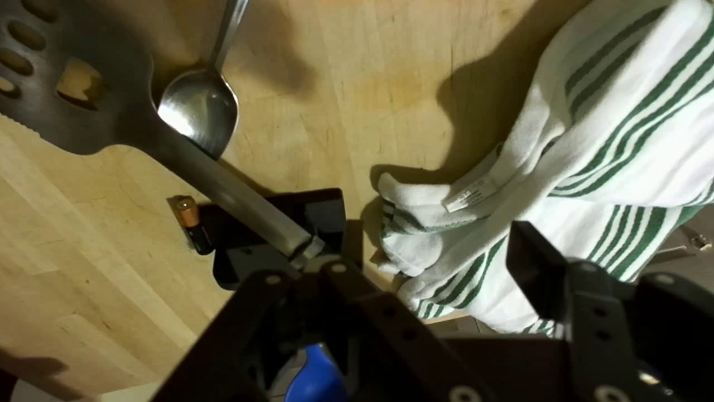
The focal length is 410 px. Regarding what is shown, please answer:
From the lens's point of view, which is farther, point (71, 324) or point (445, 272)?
point (71, 324)

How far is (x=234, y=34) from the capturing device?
8.31 inches

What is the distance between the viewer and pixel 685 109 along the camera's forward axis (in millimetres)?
222

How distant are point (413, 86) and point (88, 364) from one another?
414 millimetres

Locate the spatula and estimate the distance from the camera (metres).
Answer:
(139, 125), 0.218 metres

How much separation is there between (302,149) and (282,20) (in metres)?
0.082

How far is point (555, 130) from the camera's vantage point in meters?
0.216

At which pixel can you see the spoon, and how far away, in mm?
[203, 109], 222 mm

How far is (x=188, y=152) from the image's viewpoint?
0.750ft

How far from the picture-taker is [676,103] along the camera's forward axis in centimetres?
21.2

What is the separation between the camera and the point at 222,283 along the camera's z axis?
0.950 feet

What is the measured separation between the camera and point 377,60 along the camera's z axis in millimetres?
232

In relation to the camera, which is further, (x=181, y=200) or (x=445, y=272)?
(x=445, y=272)

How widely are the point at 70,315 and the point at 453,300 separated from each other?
32.7 centimetres

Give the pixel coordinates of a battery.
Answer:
[192, 223]

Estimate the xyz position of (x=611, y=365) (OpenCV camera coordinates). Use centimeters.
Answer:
(4.7, 3.1, 7.7)

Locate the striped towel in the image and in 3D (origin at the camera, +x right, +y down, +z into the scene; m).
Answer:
[625, 184], at (0.162, -0.011, 0.251)

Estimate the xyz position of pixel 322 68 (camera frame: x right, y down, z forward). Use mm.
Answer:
(-21, -75, 231)

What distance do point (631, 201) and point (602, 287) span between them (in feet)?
0.626

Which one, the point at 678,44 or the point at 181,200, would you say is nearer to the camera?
the point at 678,44

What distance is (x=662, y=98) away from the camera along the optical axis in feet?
0.690
